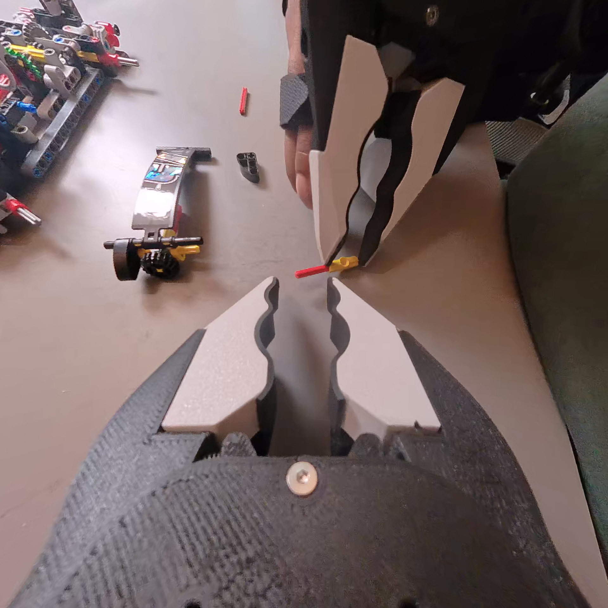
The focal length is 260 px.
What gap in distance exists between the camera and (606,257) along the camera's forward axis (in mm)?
141

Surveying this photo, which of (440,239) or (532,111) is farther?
(532,111)

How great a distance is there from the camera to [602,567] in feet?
0.426

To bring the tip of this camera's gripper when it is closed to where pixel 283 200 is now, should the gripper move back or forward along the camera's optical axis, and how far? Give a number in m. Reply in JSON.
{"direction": "forward", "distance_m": 0.044}

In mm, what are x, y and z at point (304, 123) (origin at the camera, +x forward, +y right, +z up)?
(137, 0, 97)

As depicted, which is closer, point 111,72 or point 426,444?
point 426,444

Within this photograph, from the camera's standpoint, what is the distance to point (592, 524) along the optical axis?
137 millimetres

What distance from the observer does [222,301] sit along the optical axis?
16.5 centimetres

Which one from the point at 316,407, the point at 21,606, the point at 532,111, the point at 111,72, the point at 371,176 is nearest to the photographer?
the point at 21,606

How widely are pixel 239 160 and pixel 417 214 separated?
145 mm

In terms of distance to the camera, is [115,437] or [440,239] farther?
[440,239]

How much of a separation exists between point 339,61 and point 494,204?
0.183 m

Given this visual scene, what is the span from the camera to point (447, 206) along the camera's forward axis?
20.8cm

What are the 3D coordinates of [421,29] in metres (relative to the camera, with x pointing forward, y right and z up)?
(0.105, 0.048, 0.113)

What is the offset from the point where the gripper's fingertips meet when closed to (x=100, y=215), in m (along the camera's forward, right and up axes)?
(0.026, -0.143, 0.048)

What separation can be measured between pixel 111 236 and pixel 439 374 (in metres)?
0.209

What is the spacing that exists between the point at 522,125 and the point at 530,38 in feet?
0.540

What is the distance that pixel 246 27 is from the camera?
27.4cm

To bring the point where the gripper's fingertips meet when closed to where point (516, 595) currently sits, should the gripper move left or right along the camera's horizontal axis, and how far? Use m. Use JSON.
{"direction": "right", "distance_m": 0.031}

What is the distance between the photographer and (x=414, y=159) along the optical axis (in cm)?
13.7

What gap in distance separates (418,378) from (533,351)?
0.497 ft

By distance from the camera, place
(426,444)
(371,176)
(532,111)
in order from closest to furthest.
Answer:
(426,444)
(371,176)
(532,111)

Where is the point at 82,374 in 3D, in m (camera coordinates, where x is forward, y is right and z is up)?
(0.142, -0.124, -0.039)

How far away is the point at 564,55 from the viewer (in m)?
0.226

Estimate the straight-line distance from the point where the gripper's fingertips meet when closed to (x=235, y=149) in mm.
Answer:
139

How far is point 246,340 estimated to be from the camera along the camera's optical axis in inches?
3.53

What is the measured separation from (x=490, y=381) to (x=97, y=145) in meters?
0.332
